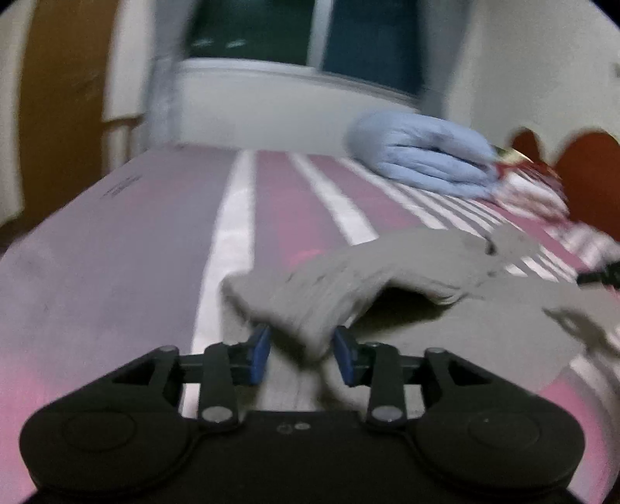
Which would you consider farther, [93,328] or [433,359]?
[93,328]

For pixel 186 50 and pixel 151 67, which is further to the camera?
pixel 186 50

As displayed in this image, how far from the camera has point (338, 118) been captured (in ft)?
5.24

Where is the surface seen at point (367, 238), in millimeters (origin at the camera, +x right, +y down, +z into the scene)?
(110, -42, 494)

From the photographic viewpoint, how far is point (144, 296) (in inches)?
11.26

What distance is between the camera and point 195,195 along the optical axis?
580 mm

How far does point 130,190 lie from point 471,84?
225.3cm

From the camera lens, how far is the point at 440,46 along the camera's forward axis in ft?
4.39

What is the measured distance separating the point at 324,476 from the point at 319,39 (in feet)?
6.31

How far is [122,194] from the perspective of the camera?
540mm

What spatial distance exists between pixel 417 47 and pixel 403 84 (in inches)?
13.11

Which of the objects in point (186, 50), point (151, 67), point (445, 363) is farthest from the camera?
point (186, 50)

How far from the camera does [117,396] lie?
0.189 feet

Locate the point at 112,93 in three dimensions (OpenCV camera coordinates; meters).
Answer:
(-1.092, -0.962, 1.166)

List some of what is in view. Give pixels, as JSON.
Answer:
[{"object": "grey knit pants", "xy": [446, 322]}]

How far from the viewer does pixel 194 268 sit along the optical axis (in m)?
0.35

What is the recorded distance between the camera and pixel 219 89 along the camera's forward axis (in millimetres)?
1370

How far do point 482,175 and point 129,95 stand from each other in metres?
1.80
